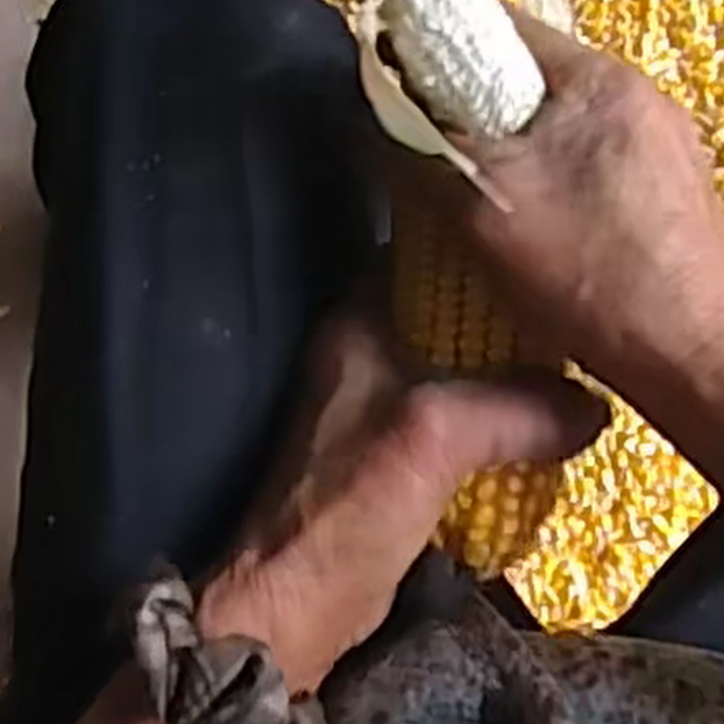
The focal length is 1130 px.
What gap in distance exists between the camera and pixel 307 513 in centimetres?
31.3

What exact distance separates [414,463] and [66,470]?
11.5 centimetres

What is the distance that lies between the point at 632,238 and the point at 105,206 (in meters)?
0.15

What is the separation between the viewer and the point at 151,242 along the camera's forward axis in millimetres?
335

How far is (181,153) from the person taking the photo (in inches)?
13.15

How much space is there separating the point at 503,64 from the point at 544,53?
19 millimetres

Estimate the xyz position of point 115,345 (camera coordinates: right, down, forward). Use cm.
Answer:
(-7.3, -0.5, 33.4)

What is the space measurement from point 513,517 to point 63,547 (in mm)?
135

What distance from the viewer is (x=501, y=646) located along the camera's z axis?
0.34 meters

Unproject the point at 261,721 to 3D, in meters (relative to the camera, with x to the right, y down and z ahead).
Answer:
(-0.026, 0.089, 0.303)

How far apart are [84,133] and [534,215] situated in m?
0.14

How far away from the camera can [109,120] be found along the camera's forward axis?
33.3 cm

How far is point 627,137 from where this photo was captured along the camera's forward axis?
295mm

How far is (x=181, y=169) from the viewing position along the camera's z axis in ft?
1.10

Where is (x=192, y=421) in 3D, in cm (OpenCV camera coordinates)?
(-5.0, 1.6, 33.4)

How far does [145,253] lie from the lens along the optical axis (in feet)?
1.10

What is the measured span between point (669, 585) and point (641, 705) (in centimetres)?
10.8

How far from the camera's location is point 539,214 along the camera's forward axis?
0.954 feet
